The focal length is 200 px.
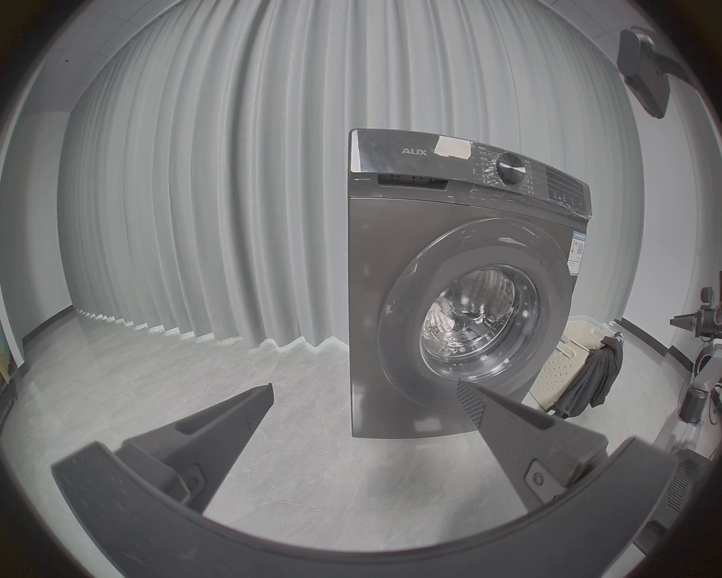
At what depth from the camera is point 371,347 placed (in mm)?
419

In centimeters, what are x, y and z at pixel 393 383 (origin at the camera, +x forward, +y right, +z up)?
(41.6, 7.5, -21.6)

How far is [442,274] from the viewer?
1.087 feet

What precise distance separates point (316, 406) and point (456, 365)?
552mm

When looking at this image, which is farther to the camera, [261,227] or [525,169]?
[261,227]

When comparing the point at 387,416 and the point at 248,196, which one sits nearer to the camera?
the point at 387,416

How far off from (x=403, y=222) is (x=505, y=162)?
0.227 meters

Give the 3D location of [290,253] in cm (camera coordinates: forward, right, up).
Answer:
(88.8, -33.4, 16.8)

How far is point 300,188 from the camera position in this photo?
75.5 cm

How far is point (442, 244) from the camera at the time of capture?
307 mm

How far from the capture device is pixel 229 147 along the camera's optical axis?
0.664m

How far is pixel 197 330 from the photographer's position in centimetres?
100.8

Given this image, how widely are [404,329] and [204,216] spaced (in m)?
1.078

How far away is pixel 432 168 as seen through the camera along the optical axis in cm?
28.4

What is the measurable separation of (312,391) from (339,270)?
21.86 inches

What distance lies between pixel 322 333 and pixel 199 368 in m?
0.708

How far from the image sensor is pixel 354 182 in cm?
30.6

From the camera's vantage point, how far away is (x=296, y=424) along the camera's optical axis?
0.611 metres

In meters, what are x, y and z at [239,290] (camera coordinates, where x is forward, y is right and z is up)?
(0.900, -0.618, -0.011)

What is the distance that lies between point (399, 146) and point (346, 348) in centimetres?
97.6

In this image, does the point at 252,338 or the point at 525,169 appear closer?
the point at 525,169

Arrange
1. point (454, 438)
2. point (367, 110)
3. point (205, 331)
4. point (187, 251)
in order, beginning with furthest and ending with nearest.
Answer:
point (205, 331)
point (187, 251)
point (367, 110)
point (454, 438)

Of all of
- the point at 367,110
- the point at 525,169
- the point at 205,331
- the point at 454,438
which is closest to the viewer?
the point at 525,169
